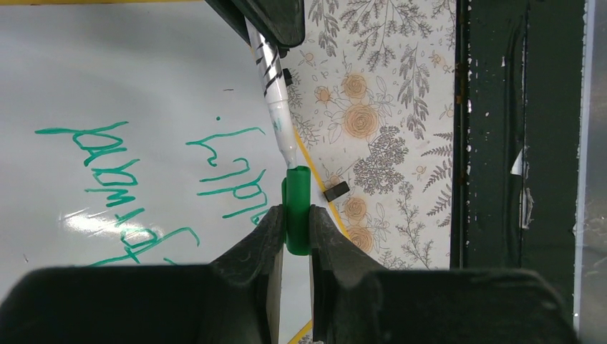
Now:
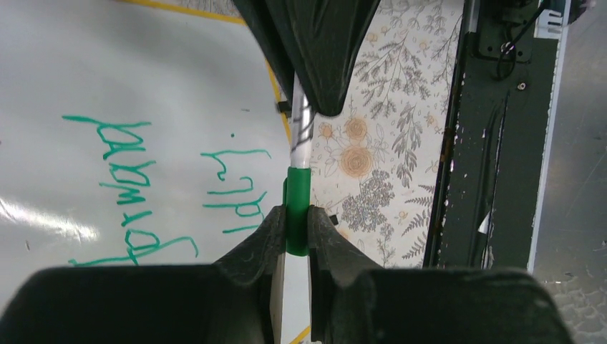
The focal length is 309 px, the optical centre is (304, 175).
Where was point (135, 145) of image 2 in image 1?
[115, 147]
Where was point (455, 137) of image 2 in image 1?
[469, 72]
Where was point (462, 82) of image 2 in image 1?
[468, 7]
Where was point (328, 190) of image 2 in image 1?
[335, 156]
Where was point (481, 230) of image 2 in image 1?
[514, 171]
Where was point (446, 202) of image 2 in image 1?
[468, 147]
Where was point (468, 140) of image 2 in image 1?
[485, 72]
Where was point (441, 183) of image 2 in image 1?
[461, 128]
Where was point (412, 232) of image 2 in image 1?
[434, 186]
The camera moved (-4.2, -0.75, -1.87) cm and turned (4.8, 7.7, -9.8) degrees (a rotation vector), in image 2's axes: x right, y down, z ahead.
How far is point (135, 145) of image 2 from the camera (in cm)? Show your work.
In image 1: (115, 147)
Lens distortion: small
Corrected for the turn = (115, 147) rotated by (-4.8, -7.7, 9.8) degrees = (61, 133)
Disparity in x = 61 − 135 = -74 px
Pixels from centre = 61 − 304 = -243 px
Depth = (focal length × move right − pixels from centre × move ahead) / disparity = (309 × (-4.2) − (-243) × (-1.87)) / (-74) = (-1297.8 − 454.41) / (-74) = -1752.21 / (-74) = 23.7 cm
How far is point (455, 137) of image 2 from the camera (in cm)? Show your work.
In image 1: (469, 72)
Lens distortion: small
Corrected for the turn = (469, 72) rotated by (-4.8, -7.7, 9.8) degrees = (428, 129)
Disparity in x = 428 − 455 = -27 px
Pixels from centre = 428 − 304 = 124 px
Depth = (focal length × move right − pixels from centre × move ahead) / disparity = (309 × (-4.2) − 124 × (-1.87)) / (-27) = (-1297.8 − (-231.88)) / (-27) = -1065.92 / (-27) = 39.5 cm
